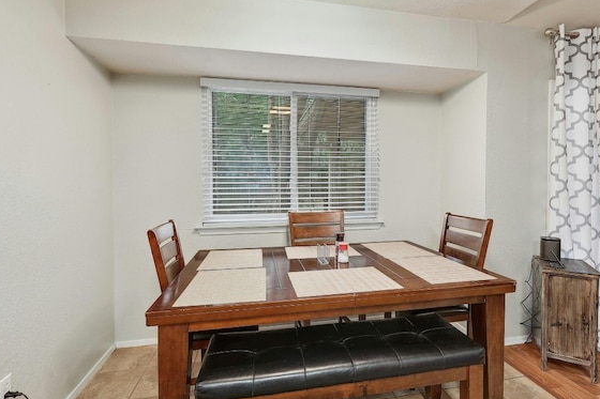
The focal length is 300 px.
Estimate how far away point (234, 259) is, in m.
1.742
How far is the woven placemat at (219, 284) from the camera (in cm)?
127.3
